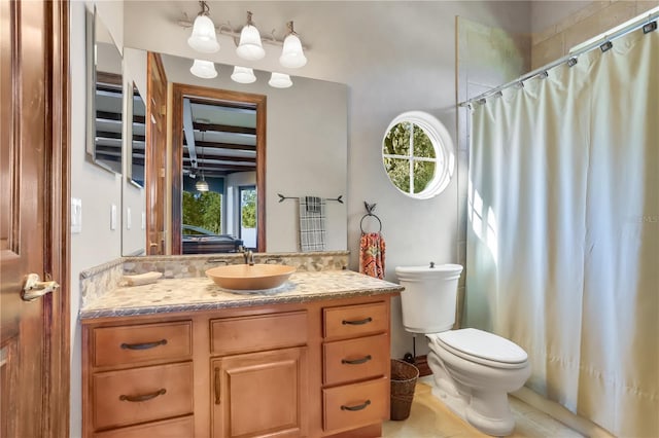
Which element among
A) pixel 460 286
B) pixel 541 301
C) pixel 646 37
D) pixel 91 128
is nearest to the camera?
pixel 91 128

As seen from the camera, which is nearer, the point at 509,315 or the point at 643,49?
the point at 643,49

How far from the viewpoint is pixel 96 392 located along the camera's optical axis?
1238mm

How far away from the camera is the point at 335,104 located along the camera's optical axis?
216cm

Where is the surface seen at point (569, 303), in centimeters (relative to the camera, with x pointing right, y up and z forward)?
(132, -47, 186)

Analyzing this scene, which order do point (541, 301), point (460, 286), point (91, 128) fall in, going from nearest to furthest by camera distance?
point (91, 128) < point (541, 301) < point (460, 286)

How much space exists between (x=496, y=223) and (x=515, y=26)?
170cm

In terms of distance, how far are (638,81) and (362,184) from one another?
1.46m

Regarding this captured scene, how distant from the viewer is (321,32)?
7.13ft

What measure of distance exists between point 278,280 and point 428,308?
3.67ft

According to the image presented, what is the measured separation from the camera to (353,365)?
1621 mm

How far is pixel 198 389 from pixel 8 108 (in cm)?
113

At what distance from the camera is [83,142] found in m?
1.24

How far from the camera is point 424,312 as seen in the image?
7.14 feet

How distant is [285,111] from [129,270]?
126cm

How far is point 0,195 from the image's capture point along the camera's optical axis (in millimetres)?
772

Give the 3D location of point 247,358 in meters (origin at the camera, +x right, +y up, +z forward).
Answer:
(-0.35, -0.59, 1.44)

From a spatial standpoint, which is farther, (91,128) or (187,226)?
(187,226)

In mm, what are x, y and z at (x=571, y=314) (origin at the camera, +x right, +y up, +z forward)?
(1327, -521, 1850)

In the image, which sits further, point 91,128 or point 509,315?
point 509,315

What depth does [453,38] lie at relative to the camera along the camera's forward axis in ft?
8.33

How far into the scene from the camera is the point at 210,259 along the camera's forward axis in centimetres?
192

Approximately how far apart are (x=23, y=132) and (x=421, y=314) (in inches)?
81.8
